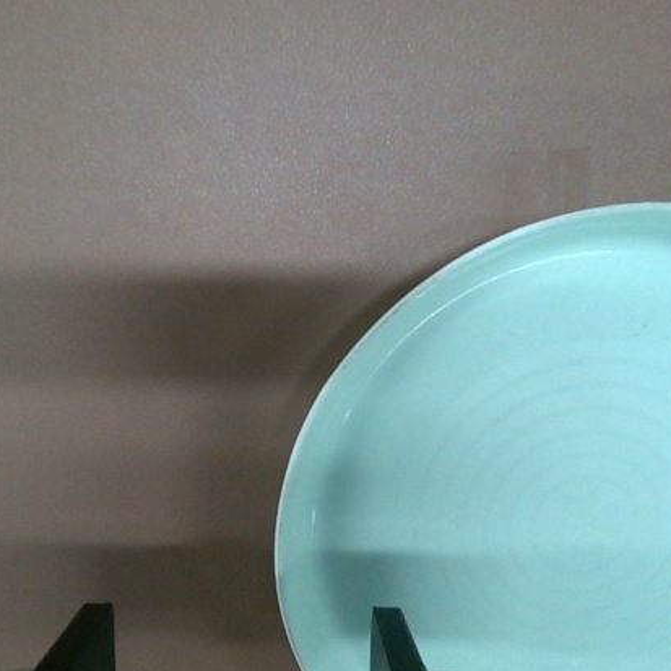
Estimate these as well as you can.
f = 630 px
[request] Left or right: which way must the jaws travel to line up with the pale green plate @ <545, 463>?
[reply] Right
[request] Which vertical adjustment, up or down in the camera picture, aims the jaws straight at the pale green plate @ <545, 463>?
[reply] Up
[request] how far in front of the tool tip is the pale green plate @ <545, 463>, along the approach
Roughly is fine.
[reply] About 2 cm
